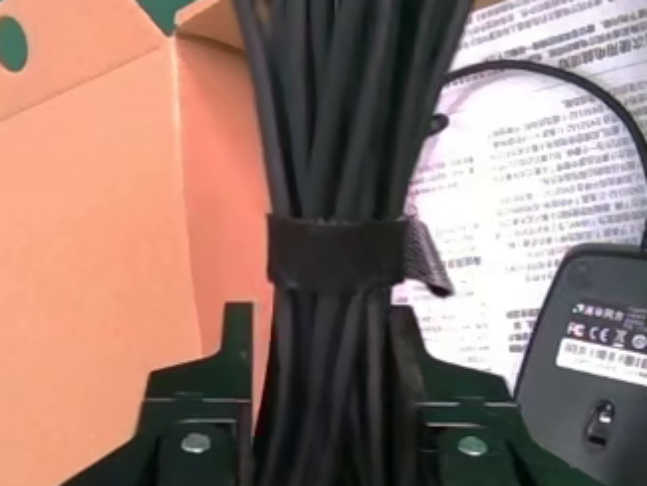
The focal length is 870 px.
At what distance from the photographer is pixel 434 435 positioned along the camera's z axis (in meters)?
0.12

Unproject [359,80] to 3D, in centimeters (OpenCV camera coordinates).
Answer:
(0.5, -2.3, 13.0)

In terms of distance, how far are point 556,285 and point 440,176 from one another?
6.0 centimetres

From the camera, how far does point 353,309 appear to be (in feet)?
0.45

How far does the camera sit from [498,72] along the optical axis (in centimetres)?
28.2

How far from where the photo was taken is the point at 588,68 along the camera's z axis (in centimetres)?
26.4

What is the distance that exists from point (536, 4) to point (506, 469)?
0.19 metres

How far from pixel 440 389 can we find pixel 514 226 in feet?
0.49

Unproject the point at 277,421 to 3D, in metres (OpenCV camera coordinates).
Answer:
(-0.008, 0.030, 0.142)

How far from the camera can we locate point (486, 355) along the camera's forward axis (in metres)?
0.28

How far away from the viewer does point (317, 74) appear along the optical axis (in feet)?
0.43

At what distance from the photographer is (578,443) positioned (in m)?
0.24

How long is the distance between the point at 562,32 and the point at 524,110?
0.081 feet

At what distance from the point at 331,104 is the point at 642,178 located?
0.502ft

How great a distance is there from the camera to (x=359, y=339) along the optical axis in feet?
0.46

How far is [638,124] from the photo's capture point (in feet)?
0.83

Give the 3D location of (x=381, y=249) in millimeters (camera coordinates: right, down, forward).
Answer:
(9, 1, 135)

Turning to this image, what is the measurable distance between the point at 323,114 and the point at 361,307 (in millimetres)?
31
